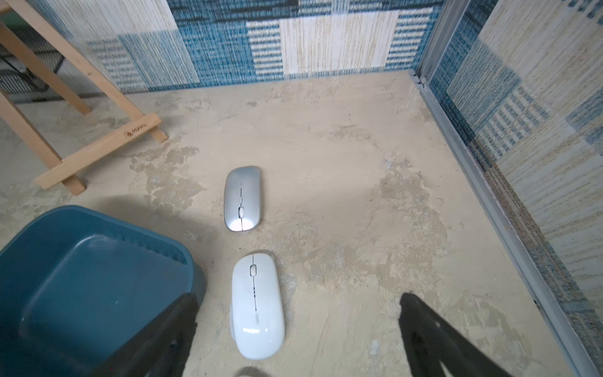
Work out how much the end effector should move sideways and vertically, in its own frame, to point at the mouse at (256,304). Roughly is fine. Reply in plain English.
The gripper should go 5cm to the left and 14cm down.
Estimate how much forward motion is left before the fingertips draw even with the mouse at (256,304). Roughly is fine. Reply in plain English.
Roughly 10cm ahead of the tips.
